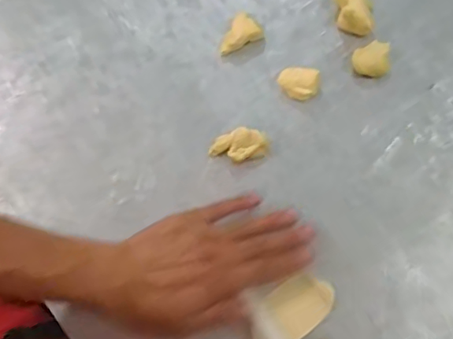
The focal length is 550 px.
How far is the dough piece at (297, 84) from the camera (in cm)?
57.7
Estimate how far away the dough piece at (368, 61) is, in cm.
58.5
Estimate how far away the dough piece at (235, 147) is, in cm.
55.8
